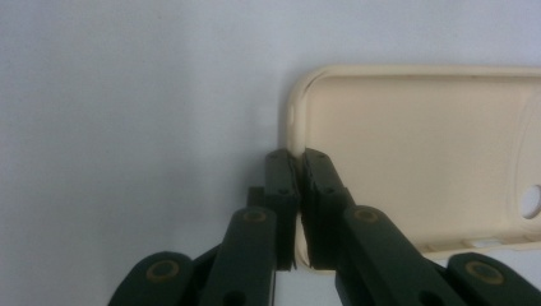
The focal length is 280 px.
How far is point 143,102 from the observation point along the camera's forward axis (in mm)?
97

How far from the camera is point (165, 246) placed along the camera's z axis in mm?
109

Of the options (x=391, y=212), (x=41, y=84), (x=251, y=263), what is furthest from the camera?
(x=391, y=212)

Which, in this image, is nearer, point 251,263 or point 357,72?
point 251,263

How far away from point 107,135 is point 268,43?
6.6cm

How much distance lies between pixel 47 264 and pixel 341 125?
4.65 inches

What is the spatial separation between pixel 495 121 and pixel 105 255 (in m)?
0.179

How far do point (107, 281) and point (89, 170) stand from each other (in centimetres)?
4.4

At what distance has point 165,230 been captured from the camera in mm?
107

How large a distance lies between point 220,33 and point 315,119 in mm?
46

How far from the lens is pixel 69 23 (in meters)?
0.089

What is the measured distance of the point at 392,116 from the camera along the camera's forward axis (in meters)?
0.114

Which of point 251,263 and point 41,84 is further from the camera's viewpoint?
point 41,84

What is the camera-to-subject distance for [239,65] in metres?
0.102

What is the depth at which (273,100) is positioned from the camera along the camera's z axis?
107 millimetres

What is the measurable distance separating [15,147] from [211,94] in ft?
0.219

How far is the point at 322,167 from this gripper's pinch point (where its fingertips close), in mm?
30

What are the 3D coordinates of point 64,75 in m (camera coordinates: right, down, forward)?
(-0.068, -0.025, 0.091)

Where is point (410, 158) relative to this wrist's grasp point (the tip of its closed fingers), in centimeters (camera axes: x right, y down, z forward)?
(5.4, -0.4, 1.1)

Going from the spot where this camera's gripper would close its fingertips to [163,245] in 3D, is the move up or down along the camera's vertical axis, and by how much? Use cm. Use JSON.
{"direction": "down", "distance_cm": 3.0}

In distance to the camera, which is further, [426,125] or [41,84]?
[426,125]

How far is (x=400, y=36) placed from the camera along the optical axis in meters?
0.113

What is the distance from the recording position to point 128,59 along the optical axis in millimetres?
94

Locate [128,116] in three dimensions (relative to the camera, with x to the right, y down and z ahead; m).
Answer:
(-0.050, -0.013, 0.097)

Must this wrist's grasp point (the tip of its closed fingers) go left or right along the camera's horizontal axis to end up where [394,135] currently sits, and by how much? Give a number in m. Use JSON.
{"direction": "right", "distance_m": 0.045}

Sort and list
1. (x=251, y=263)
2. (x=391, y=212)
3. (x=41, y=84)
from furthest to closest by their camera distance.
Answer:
(x=391, y=212)
(x=41, y=84)
(x=251, y=263)

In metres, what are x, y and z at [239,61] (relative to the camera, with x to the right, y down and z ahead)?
(-0.011, -0.034, 0.102)
